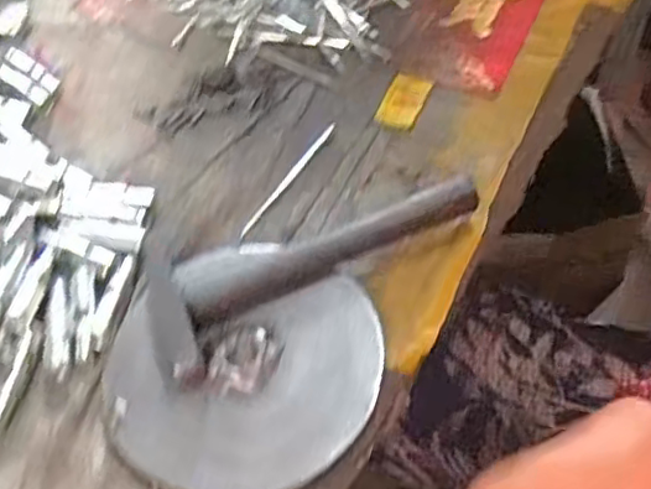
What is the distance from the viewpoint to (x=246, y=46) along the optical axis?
0.505 metres

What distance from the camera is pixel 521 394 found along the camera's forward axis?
18.54 inches

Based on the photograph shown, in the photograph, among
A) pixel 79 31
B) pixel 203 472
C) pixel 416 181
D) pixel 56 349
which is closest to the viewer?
pixel 203 472

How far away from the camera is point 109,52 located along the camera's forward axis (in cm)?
51.1

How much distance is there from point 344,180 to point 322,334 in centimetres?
10.7

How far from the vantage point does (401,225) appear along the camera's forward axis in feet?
1.268

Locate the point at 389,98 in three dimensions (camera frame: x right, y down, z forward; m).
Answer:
(0.040, -0.092, 0.468)

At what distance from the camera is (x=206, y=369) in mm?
352

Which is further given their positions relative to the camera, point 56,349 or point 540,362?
point 540,362

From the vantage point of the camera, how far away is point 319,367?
354mm

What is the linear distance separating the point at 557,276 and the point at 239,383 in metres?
0.605

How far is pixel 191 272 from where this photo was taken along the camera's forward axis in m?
0.383

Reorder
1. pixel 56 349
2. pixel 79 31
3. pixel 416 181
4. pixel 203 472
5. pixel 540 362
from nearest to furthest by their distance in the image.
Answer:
pixel 203 472 → pixel 56 349 → pixel 416 181 → pixel 540 362 → pixel 79 31

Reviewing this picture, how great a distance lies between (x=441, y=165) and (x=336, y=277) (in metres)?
0.100

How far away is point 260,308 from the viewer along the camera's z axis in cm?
37.1

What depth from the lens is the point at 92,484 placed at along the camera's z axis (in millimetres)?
334

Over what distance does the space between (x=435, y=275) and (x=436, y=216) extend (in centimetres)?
3.1

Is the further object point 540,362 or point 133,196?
point 540,362

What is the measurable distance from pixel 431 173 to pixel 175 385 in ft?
0.592

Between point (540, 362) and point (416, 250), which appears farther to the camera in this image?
point (540, 362)

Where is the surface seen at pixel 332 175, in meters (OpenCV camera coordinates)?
(0.004, -0.041, 0.438)

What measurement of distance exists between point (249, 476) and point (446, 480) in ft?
0.730

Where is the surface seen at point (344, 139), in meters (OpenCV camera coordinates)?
(0.012, -0.064, 0.453)
